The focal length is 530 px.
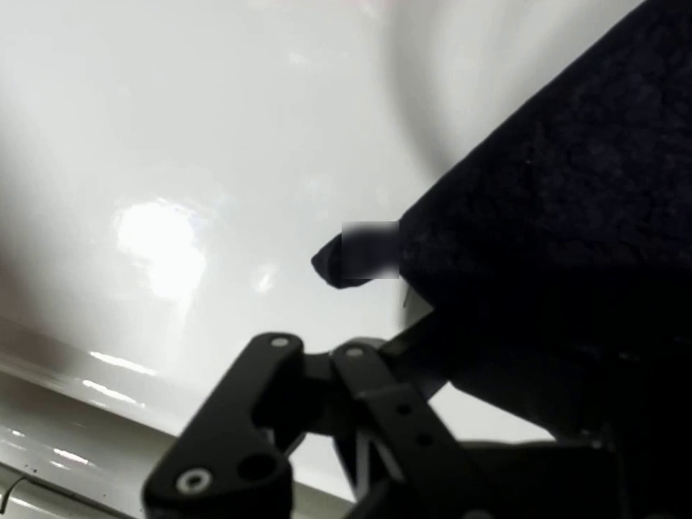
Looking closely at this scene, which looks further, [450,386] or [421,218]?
[421,218]

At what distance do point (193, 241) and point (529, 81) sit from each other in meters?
0.12

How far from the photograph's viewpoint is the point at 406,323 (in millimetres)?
180

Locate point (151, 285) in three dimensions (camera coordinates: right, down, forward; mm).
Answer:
(-71, 9, 195)

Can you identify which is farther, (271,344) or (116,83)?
(116,83)

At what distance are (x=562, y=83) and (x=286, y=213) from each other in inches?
3.65

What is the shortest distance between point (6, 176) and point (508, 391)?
189mm

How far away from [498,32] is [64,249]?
0.547 ft

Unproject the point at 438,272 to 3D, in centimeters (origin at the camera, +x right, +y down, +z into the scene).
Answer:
(2.8, 0.4, 15.8)

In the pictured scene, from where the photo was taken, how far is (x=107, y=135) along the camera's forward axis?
0.18 meters

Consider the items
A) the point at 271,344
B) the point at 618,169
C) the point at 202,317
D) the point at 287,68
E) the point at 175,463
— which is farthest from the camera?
the point at 202,317

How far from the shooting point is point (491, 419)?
9.3 centimetres

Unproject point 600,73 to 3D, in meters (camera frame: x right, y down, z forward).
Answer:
(0.069, -0.051, 0.143)

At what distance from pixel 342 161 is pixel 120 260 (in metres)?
0.09

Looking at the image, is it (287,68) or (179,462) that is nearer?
(179,462)

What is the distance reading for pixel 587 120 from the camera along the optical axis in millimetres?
144

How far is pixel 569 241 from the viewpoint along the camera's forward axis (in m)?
0.15

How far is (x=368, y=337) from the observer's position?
0.18 meters

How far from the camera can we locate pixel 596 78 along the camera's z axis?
0.471 feet

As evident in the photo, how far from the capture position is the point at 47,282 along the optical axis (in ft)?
0.66

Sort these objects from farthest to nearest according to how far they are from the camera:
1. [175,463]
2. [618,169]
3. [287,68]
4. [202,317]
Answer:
[202,317] → [287,68] → [618,169] → [175,463]

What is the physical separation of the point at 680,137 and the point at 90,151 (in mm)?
184

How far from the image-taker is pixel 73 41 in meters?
0.18
